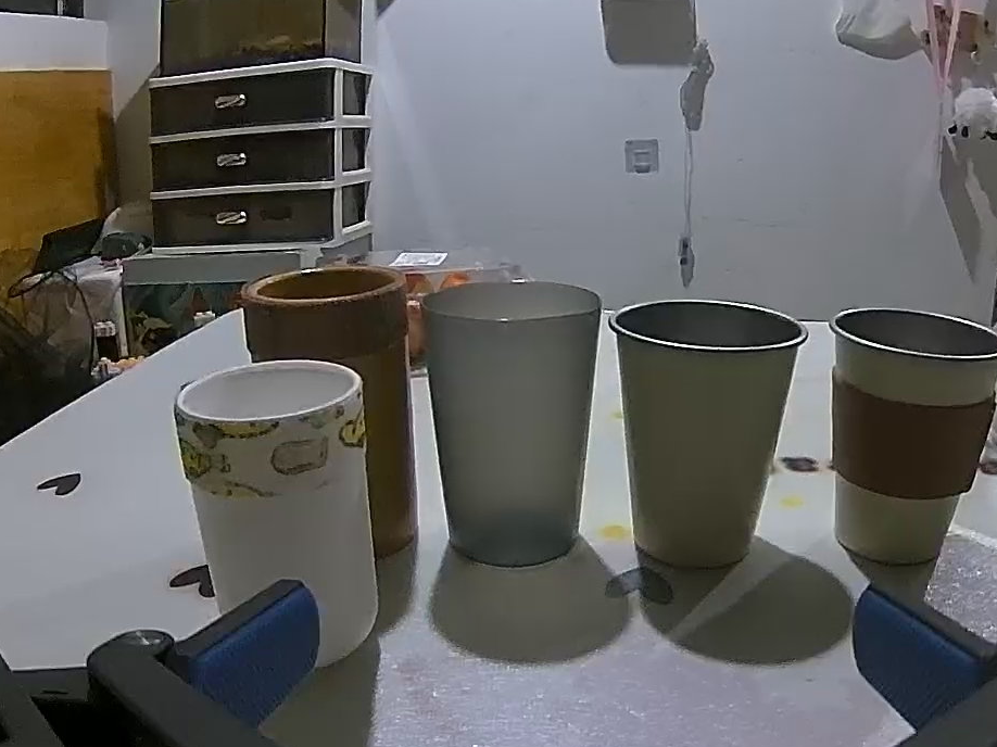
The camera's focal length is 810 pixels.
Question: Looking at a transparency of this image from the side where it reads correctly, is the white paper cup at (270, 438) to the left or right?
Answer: left

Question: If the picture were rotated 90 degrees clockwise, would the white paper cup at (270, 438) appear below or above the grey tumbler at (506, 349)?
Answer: above

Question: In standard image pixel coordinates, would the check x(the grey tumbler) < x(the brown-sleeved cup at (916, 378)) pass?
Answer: yes

